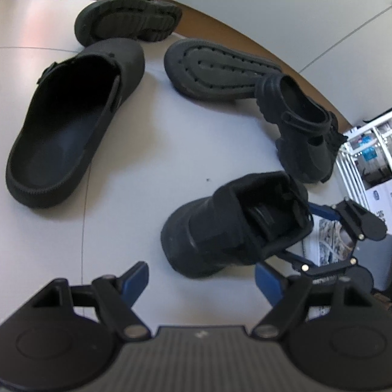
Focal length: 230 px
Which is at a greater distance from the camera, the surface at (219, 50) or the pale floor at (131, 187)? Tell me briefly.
Looks like the surface at (219, 50).

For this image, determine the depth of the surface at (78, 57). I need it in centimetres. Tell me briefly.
Roughly 18.4 cm from the viewpoint.

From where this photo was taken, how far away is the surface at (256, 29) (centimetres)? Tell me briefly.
46.5 cm, roughly.

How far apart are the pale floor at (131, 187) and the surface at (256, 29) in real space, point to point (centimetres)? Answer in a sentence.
My estimate is 54.0 cm.

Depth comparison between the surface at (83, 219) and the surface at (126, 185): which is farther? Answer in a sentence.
I'd go with the surface at (126, 185).

